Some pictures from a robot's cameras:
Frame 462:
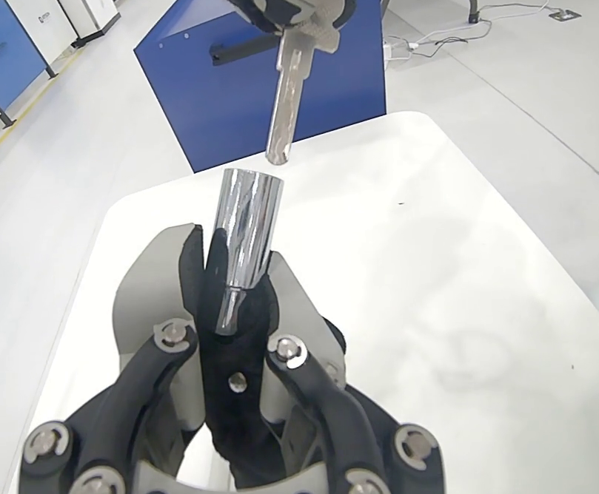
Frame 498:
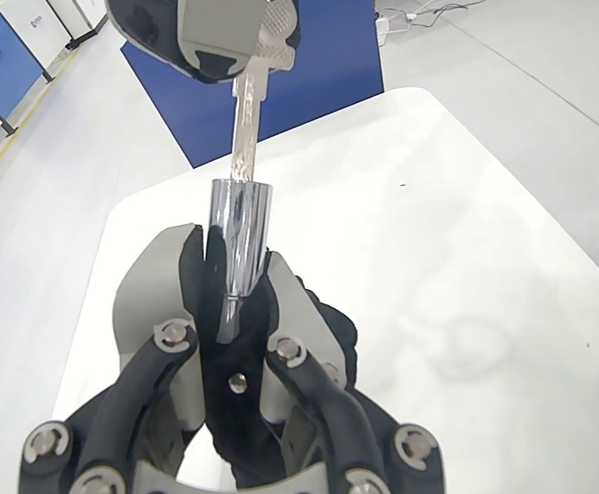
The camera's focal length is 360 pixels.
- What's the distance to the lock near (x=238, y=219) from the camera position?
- 11 centimetres.
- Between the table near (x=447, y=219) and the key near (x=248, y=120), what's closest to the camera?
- The key.
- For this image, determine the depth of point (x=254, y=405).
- 11 centimetres.
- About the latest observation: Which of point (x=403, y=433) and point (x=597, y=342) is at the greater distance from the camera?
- Point (x=597, y=342).
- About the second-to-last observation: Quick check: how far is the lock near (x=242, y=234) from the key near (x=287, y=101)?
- 4 centimetres.
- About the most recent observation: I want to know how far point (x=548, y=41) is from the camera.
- 166 centimetres.
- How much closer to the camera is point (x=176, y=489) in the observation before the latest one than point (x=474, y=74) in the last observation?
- 159 centimetres.
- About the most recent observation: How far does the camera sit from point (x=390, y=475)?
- 7 centimetres.
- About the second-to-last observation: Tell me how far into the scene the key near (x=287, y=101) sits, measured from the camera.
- 11 centimetres.
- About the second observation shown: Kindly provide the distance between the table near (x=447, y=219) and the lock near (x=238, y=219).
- 37 centimetres.
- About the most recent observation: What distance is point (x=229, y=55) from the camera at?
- 10 centimetres.
